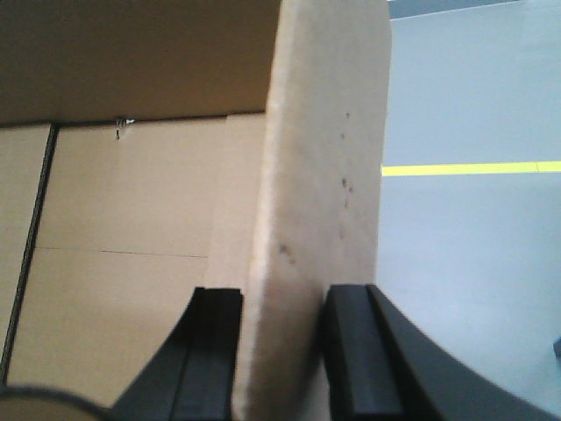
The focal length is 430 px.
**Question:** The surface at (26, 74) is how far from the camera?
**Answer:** It's about 328 millimetres away.

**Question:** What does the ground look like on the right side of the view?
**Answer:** It looks like a smooth grey-blue floor with a bright yellow line running across it.

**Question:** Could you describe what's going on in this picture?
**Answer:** Two dark gripper fingers reach in from the bottom, one on each side of an upright tan cardboard edge. More brown cardboard panels fill the left side, while the right side shows a smooth grey-blue surface crossed by a yellow stripe.

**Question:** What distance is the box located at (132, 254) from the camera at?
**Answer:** About 363 millimetres from the camera.

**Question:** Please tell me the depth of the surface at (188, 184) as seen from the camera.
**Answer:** It's about 362 millimetres away.

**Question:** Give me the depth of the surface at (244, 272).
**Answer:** Around 317 millimetres.

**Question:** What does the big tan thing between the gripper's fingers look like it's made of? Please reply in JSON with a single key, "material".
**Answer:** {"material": "cardboard"}

